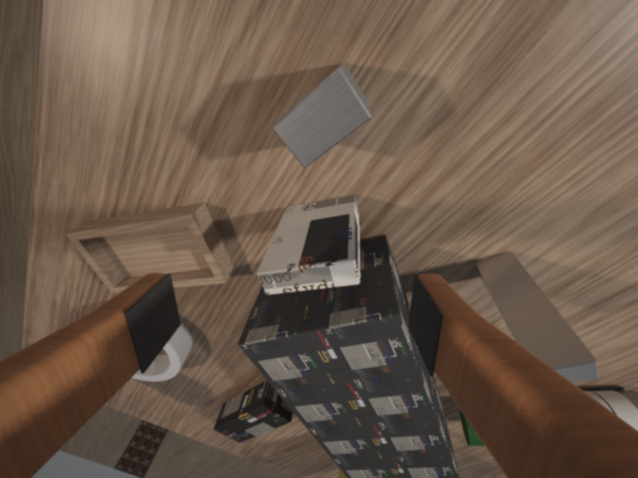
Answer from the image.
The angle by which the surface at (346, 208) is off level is 90°.
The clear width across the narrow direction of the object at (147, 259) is 5 cm.
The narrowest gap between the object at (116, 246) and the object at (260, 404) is 15 cm.
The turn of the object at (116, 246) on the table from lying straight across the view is 12°.
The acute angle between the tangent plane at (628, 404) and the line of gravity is 11°.
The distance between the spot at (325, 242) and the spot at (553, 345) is 12 cm.
